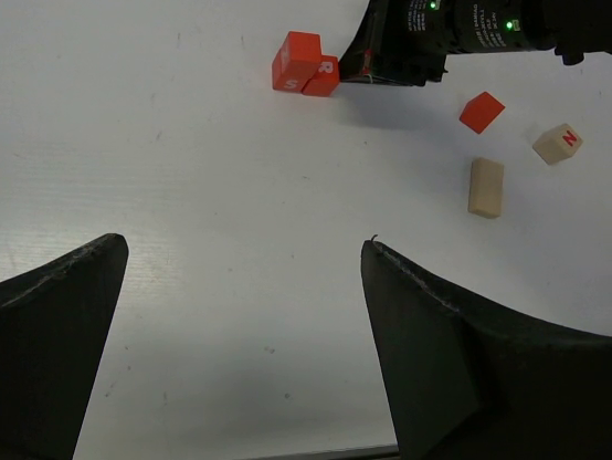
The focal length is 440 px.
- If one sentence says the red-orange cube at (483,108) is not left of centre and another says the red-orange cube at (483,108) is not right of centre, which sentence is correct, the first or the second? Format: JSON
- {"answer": "the first"}
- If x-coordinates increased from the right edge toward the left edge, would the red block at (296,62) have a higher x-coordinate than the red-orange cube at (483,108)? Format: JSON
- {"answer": "yes"}
